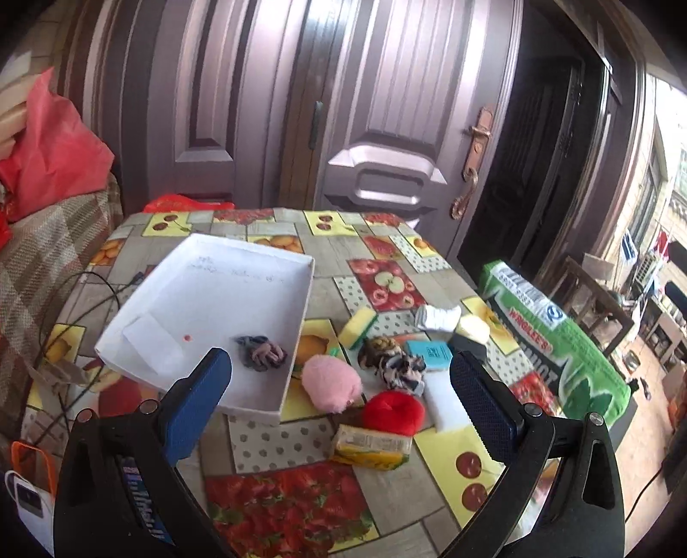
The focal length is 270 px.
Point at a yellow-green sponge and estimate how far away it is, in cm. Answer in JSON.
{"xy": [354, 332], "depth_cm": 35.3}
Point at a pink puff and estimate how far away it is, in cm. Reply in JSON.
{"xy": [332, 384], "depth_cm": 27.7}
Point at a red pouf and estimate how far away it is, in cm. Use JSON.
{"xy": [390, 411], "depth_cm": 25.4}
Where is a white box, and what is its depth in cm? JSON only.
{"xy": [218, 289], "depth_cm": 41.1}
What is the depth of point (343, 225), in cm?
70.4
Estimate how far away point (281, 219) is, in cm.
64.7
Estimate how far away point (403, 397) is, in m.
0.275
